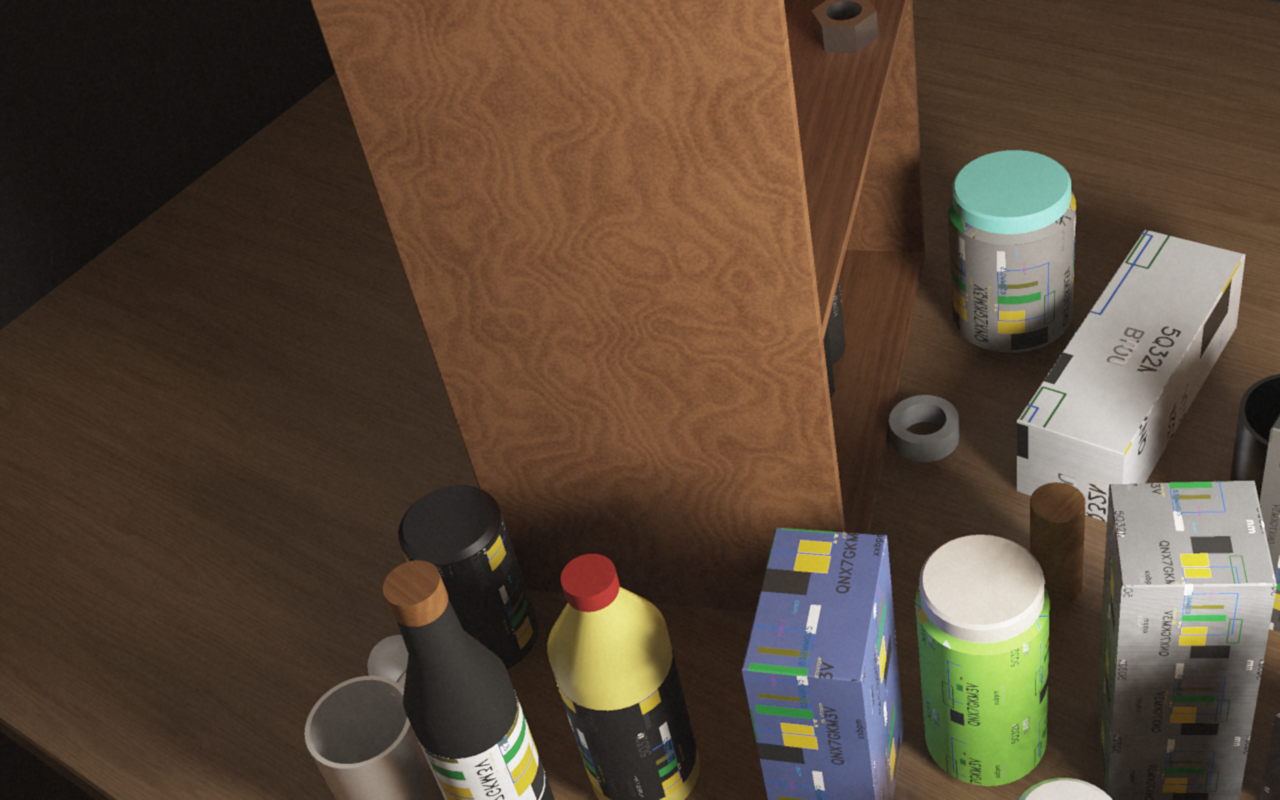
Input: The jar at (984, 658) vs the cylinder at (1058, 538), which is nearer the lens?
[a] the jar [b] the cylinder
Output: a
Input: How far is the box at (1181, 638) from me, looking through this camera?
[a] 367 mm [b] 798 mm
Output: b
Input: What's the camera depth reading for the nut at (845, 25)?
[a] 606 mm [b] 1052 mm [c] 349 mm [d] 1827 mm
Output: b
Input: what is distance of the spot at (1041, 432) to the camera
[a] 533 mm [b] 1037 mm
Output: b
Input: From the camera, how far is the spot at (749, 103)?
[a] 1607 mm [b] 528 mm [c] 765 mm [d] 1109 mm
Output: c
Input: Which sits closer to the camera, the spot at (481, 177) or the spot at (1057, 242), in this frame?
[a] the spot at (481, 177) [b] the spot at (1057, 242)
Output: a
